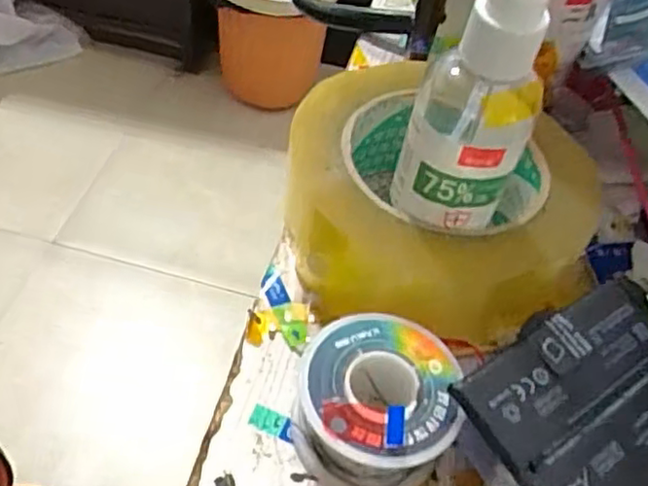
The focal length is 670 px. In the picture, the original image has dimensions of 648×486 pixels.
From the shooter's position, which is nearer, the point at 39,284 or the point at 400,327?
the point at 400,327

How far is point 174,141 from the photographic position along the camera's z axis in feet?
4.897

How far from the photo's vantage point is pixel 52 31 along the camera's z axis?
1460 millimetres

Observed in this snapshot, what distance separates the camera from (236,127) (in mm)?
1503

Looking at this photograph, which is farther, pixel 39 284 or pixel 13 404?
pixel 39 284

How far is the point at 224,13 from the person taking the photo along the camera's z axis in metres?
1.388

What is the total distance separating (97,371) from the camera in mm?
1092

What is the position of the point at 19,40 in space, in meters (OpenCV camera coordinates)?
(-0.655, -0.437, 1.439)

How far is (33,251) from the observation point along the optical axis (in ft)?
3.916

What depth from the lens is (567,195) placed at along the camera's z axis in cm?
26.4

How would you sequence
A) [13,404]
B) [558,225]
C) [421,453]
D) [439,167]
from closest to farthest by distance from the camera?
[421,453]
[439,167]
[558,225]
[13,404]

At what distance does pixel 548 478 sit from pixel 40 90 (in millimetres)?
1509

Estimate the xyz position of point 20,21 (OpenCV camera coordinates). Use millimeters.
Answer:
(-640, -467, 1414)

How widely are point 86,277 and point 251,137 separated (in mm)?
514

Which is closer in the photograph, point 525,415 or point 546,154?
point 525,415

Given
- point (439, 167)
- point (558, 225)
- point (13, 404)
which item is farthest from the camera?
point (13, 404)

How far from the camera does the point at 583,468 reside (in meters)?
0.199

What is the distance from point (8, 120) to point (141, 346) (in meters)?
0.656

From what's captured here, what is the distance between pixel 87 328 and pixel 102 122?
56.2 cm

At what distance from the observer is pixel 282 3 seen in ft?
4.086

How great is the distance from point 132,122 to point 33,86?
22.6 centimetres

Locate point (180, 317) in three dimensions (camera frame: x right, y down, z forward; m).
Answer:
(-0.251, 0.130, 1.158)

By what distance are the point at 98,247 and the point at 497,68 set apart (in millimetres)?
1124
